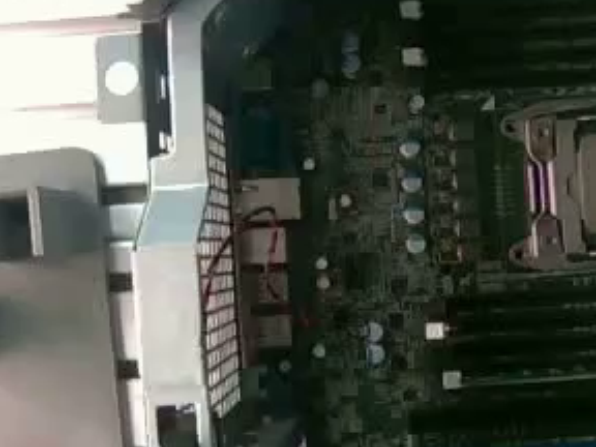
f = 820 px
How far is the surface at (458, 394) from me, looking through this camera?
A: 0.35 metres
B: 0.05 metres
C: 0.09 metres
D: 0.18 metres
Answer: A
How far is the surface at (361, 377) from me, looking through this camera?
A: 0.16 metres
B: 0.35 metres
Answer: B
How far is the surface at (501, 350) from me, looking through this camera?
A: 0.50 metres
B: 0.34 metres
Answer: B
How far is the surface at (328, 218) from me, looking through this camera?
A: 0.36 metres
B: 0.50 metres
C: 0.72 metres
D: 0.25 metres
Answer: A
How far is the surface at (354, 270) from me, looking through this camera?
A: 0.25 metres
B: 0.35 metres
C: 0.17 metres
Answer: B
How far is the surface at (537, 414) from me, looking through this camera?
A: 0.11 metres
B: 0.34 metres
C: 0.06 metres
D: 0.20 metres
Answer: B
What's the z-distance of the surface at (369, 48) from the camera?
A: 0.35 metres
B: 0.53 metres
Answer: A
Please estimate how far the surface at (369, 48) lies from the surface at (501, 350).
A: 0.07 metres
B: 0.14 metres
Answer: B
